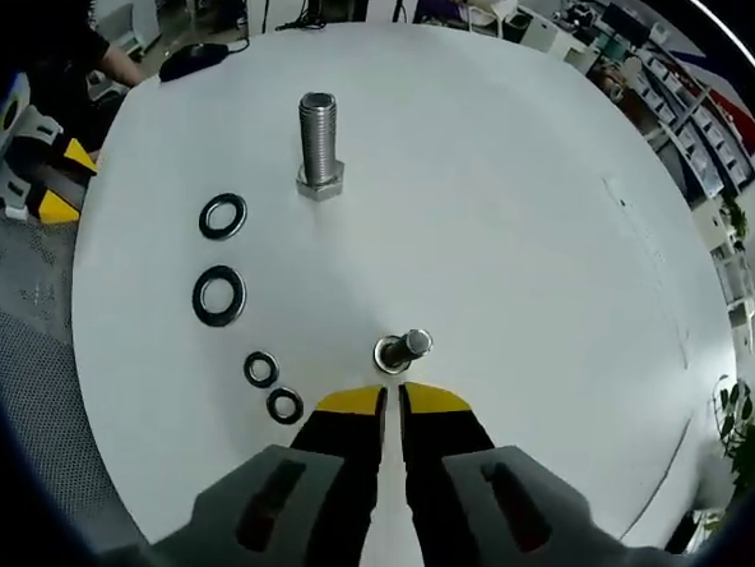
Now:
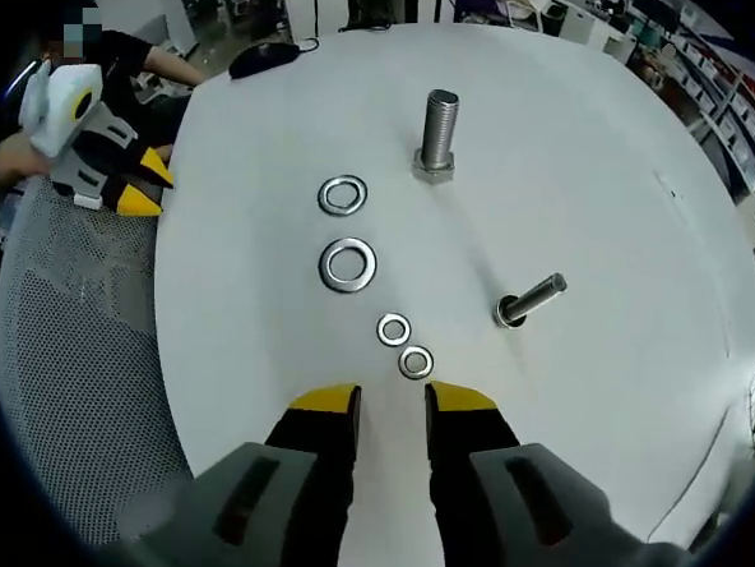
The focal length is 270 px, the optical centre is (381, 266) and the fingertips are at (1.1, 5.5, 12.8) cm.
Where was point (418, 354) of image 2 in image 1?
[285, 396]
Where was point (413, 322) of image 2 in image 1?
[280, 360]
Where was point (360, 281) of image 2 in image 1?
[229, 314]
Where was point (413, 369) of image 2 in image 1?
[282, 412]
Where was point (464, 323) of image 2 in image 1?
[342, 357]
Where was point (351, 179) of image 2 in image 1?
[233, 198]
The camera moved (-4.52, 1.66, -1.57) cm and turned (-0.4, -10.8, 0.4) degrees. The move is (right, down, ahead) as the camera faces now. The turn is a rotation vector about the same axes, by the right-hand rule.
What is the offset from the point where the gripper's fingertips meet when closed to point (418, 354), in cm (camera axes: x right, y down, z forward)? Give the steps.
Same point in image 1: (285, 396)
Lens distortion: too large to triangulate
Depth by eye ≈ 14.3 cm
Right of the camera ≈ 2.1 cm
Down from the camera ≈ 4.9 cm
From the fingertips = (right, down, depth) − fingertips = (2.1, 4.9, 14.3) − (1.1, 5.5, 12.8) = (1.0, -0.6, 1.5) cm
Between the fingers? no
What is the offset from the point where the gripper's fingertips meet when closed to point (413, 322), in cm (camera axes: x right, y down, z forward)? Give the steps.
Same point in image 1: (280, 360)
Lens distortion: too large to triangulate
Depth by eye ≈ 15.0 cm
Right of the camera = (x − centre x) × depth ÷ focal length = (413 − 381) × 15.0 ÷ 270 = 1.8 cm
Down from the camera = (y − centre y) × depth ÷ focal length = (322 − 266) × 15.0 ÷ 270 = 3.1 cm
From the fingertips = (right, down, depth) − fingertips = (1.8, 3.1, 15.0) − (1.1, 5.5, 12.8) = (0.7, -2.4, 2.2) cm
Between the fingers? no
